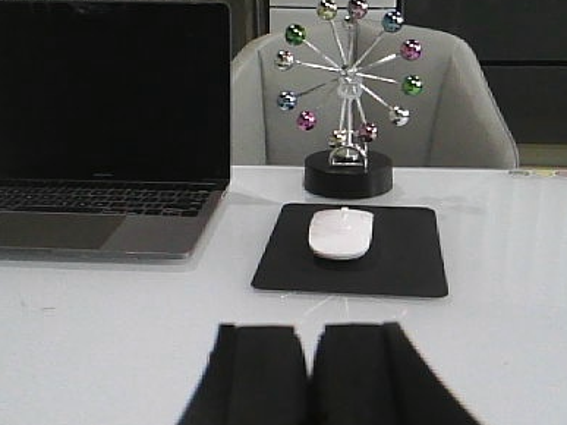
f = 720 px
Q: I need to know: is the spot at x=422, y=62 nearer the camera than the spot at x=343, y=384 is?
A: nope
Q: the spot at x=268, y=242 further than 140 centimetres from cam
A: nope
Q: How far is the spot at x=257, y=123 from me, looking through this camera? (Unit: cm) No need to be exact.
A: 104 centimetres
Q: Which is nearer to the camera, would you say: the spot at x=95, y=46 or the spot at x=71, y=287?
A: the spot at x=71, y=287
Q: what is distance of the spot at x=157, y=333 to the camera
(Unit: cm) No need to be exact.
A: 54 centimetres
